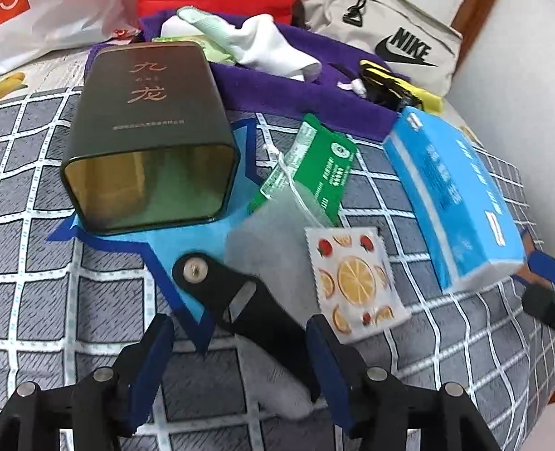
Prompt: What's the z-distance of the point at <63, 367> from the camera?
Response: 0.082 meters.

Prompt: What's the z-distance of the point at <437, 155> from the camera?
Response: 0.191 meters.

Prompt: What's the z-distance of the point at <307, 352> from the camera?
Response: 0.116 meters.

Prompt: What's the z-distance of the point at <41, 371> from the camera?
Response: 0.080 meters.

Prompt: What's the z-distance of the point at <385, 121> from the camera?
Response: 0.241 meters.

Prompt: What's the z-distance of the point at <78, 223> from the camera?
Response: 0.125 meters.

